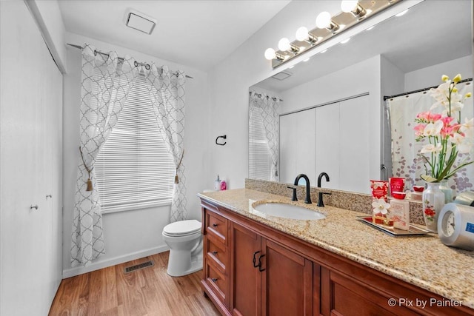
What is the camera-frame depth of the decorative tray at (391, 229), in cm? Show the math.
Edges: (356, 218), (429, 233)
Physical size across the view ≈ 32.0 cm
Apparent size = √((429 − 356)² + (233 − 218)²) = 75 px
Focal length ≈ 200 px
Depth = focal length × physical size / apparent size = 200 × 32.0 / 75 = 85.3 cm
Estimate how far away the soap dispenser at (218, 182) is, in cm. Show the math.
Edges: (218, 174), (216, 190)
Physical size across the view ≈ 20.9 cm
Apparent size = √((218 − 216)² + (190 − 174)²) = 16 px
Depth = focal length × physical size / apparent size = 200 × 20.9 / 16 = 261.2 cm
